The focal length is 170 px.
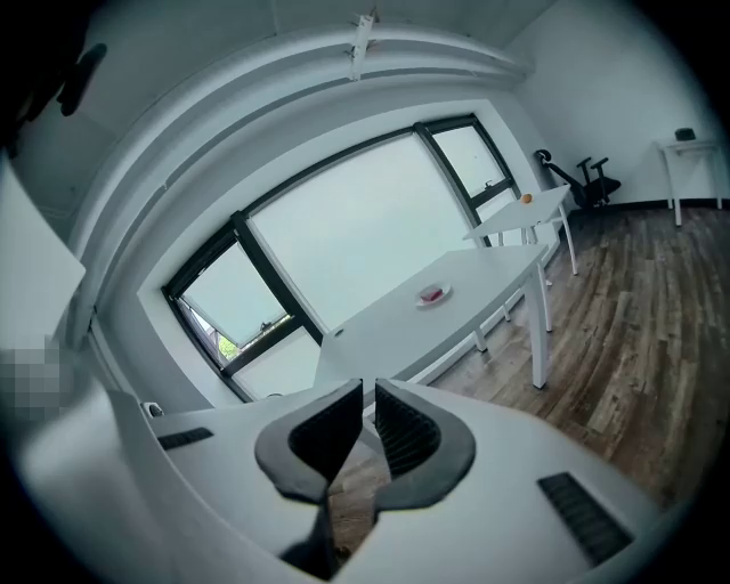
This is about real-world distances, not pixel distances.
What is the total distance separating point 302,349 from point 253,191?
3.737 ft

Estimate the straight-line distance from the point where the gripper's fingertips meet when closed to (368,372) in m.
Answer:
0.344

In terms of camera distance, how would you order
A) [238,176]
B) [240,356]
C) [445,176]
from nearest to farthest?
1. [238,176]
2. [240,356]
3. [445,176]

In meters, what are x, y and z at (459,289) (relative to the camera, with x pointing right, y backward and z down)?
(0.293, -0.513, -0.002)

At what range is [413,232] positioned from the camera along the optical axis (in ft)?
4.146

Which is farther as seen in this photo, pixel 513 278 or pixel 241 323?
pixel 241 323

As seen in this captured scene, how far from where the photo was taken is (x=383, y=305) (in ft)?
2.603

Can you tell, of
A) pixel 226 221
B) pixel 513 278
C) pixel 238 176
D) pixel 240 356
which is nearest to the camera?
pixel 513 278

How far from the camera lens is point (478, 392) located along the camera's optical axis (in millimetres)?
797

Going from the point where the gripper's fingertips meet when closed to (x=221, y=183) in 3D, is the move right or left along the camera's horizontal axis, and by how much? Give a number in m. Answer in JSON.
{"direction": "left", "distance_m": 0.790}

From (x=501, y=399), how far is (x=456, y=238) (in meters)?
1.211

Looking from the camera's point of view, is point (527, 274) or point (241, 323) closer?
point (527, 274)

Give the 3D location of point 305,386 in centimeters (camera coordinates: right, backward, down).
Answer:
(-50.4, -125.0, 78.3)

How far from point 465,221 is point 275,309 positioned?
1.743m

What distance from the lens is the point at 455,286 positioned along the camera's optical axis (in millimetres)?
542

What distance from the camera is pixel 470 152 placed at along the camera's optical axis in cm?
124.2

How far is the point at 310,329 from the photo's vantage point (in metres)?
1.127

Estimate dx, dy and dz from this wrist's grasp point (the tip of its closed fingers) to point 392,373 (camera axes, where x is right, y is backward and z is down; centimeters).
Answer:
(6.4, -25.2, 13.3)

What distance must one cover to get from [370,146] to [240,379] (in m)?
2.111

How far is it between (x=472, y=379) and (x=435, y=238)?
1.051m

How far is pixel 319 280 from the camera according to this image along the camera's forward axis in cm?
118.3

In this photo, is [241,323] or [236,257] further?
[241,323]

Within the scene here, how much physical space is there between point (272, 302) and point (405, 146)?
165.2 centimetres

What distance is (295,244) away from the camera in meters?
1.123

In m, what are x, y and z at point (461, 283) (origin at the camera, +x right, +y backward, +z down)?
(0.316, -0.536, -0.021)

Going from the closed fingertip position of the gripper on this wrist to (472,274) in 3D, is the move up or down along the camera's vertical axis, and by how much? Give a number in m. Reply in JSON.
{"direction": "up", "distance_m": 0.107}

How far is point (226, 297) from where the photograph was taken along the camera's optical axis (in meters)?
1.111
